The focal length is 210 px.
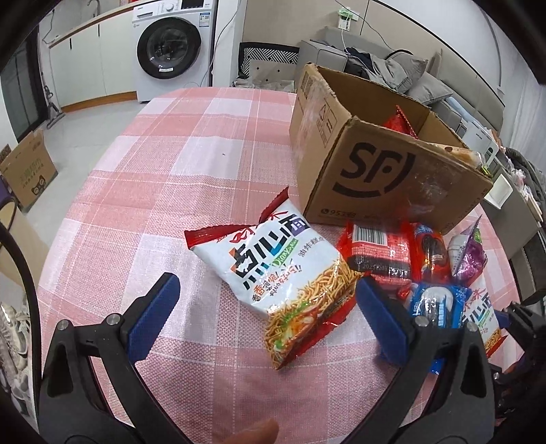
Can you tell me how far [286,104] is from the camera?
0.413 meters

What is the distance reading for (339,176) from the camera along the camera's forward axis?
0.516ft

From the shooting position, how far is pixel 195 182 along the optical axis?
0.227 meters

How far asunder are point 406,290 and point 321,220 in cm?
11.0

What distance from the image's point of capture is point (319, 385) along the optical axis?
0.114m

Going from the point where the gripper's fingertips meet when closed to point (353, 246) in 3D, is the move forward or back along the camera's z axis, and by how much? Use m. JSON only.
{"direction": "forward", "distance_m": 0.041}

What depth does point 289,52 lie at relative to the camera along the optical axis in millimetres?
1741

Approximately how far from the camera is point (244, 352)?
0.419 feet

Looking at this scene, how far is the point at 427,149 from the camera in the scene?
4.89 inches

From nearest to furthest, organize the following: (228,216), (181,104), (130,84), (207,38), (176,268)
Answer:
(176,268)
(228,216)
(181,104)
(207,38)
(130,84)

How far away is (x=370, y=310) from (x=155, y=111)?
1.478ft

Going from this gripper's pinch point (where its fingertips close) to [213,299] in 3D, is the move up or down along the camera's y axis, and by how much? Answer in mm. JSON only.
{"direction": "down", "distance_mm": 31}

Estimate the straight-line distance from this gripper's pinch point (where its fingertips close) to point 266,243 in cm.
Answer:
1.7

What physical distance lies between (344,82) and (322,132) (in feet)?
0.491

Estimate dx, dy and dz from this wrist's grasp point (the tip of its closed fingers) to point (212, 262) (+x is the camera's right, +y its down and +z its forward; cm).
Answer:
(-3.6, -0.3, 0.1)

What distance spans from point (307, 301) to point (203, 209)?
0.451 ft

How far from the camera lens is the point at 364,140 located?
0.420ft

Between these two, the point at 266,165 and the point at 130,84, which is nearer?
the point at 266,165

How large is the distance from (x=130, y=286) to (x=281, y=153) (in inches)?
9.58

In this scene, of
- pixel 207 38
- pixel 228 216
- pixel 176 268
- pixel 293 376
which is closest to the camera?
pixel 293 376

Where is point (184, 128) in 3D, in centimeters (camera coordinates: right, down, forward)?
(-13.4, -13.8, 30.2)

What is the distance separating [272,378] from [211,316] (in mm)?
67

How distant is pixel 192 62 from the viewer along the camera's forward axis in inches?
49.05

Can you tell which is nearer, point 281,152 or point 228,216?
point 228,216

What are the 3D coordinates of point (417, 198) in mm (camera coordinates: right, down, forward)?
(147, -15, 167)

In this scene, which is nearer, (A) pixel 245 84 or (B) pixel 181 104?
(B) pixel 181 104

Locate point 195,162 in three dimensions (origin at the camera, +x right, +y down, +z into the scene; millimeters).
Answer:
(-91, -65, 250)
